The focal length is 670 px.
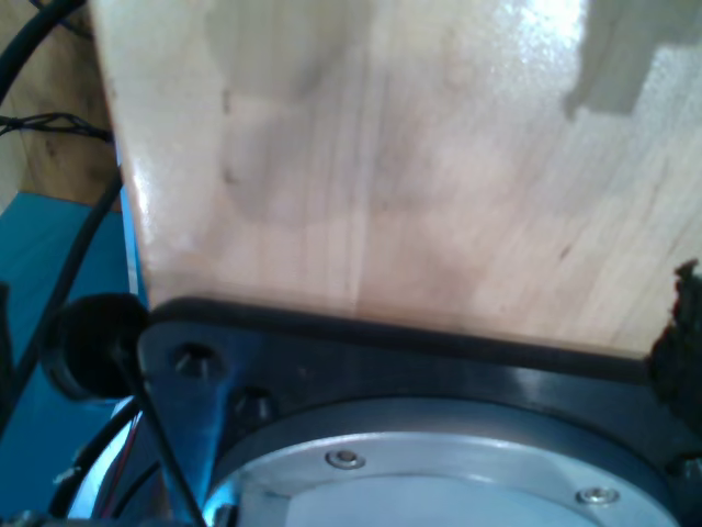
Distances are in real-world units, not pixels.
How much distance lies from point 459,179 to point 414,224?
12 millimetres

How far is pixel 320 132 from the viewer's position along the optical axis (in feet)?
0.353

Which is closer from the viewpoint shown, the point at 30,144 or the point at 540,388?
the point at 540,388

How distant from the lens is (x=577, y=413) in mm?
141

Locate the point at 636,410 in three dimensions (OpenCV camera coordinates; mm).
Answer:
(59, 29, 139)

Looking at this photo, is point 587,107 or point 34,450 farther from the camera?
point 34,450

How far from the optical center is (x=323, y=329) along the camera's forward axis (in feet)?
0.449

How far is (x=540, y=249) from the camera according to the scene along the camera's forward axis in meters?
0.120

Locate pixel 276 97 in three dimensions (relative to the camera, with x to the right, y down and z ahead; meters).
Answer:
(-0.011, -0.027, 0.104)

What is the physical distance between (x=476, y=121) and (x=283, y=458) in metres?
0.082

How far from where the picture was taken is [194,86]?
105 mm

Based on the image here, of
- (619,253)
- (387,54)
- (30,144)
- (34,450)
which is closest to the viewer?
(387,54)

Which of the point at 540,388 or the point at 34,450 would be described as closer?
the point at 540,388

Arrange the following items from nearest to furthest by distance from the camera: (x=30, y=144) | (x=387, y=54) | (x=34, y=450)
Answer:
1. (x=387, y=54)
2. (x=34, y=450)
3. (x=30, y=144)

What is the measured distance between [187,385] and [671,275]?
10.2 centimetres

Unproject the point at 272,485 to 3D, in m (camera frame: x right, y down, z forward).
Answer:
(-0.017, 0.049, 0.152)

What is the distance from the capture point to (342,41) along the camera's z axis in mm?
97

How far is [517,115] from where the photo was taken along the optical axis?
0.102 metres

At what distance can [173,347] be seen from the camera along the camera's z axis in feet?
0.465

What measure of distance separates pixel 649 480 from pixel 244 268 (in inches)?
3.75

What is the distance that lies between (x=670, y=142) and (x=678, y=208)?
13 millimetres

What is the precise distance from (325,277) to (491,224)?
0.034 m

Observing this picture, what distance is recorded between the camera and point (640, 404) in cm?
13.8
